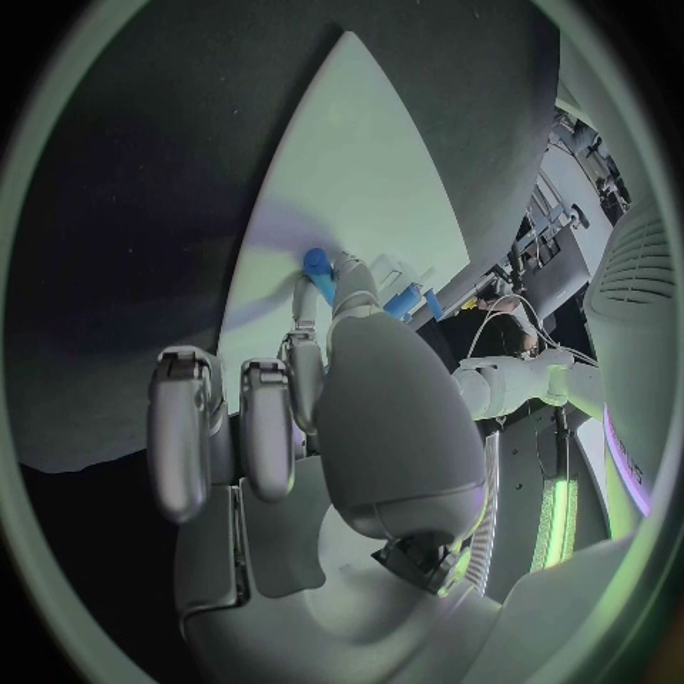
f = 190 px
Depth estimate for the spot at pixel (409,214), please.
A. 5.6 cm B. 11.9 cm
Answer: B.
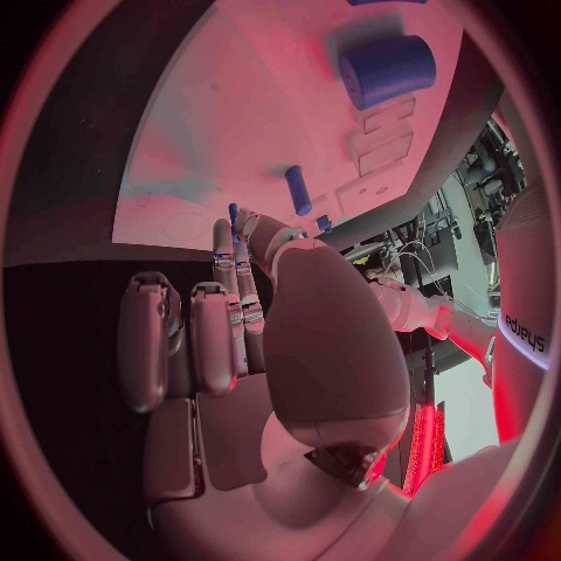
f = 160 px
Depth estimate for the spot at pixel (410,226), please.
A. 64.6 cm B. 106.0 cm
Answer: A.
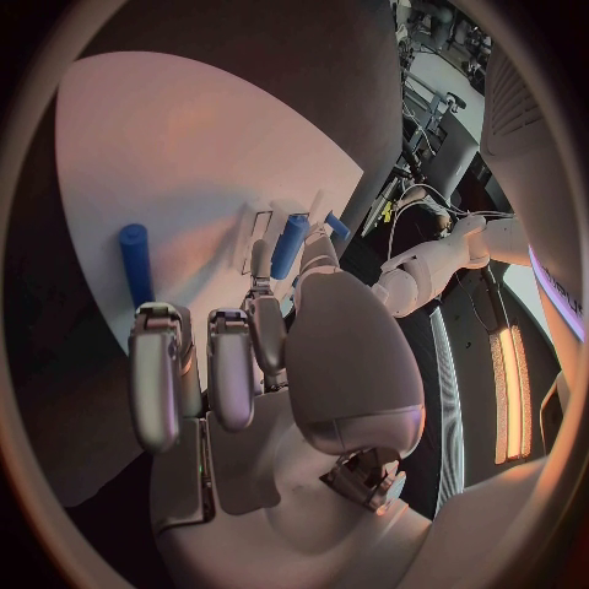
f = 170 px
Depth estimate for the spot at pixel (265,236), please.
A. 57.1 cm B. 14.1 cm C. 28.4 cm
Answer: B.
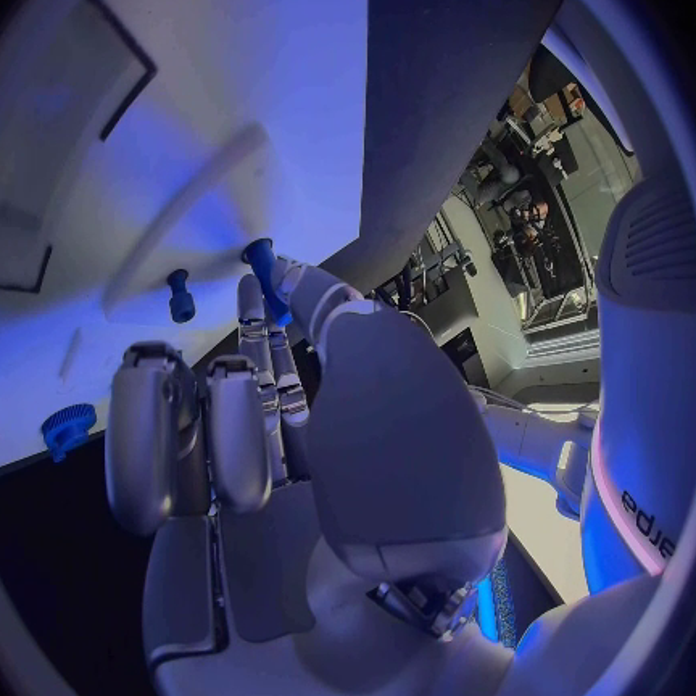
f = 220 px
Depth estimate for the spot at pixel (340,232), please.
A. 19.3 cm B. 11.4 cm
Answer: A.
